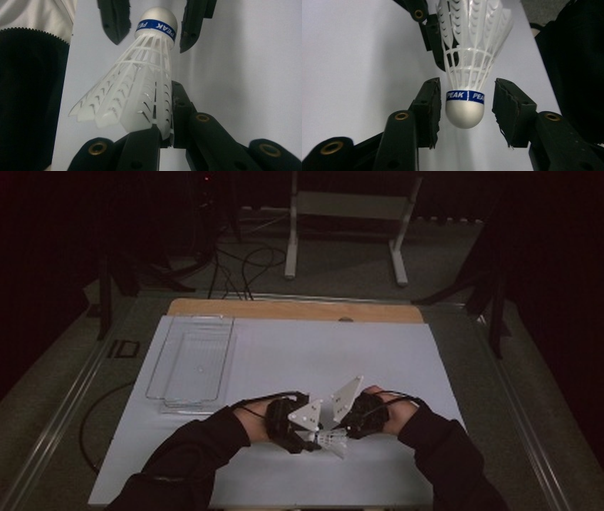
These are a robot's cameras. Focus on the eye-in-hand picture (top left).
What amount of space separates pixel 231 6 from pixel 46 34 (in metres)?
0.24

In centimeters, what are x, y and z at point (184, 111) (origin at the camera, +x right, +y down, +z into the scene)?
(1.7, 1.3, 7.9)

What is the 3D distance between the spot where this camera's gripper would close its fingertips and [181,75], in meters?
0.07

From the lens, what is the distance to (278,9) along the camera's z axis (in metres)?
0.18

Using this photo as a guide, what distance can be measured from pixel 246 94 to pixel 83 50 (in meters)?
0.20

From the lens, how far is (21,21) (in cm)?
21.0

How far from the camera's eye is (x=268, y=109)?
6.61 inches

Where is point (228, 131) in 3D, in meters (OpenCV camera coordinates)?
(0.085, 0.049, 0.166)

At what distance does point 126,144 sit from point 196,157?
1.22 inches

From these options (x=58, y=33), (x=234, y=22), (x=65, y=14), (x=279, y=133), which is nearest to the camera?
(x=279, y=133)

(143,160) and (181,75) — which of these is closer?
(143,160)

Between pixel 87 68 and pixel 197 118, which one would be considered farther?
pixel 87 68

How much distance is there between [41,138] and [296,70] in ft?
1.04

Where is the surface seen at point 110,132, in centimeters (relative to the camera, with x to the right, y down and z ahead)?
(-4.4, 5.1, 17.1)

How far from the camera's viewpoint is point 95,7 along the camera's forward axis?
0.644 feet

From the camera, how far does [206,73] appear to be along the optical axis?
0.580ft

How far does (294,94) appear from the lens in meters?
0.17

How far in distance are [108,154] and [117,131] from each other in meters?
0.12

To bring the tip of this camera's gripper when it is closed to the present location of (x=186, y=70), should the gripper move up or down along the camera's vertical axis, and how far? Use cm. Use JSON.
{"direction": "up", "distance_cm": 2.6}

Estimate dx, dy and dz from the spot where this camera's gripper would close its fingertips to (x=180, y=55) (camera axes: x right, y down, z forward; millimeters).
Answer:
(26, -43, 69)

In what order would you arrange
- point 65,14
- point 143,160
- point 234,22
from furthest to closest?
1. point 65,14
2. point 234,22
3. point 143,160

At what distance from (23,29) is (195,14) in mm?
205

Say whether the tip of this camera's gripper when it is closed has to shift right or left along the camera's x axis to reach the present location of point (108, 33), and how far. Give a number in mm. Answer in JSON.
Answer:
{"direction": "left", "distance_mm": 35}

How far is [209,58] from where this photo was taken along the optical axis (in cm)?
17.9

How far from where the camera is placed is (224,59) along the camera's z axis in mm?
178

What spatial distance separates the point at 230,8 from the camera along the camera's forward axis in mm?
188

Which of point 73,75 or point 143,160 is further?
point 73,75
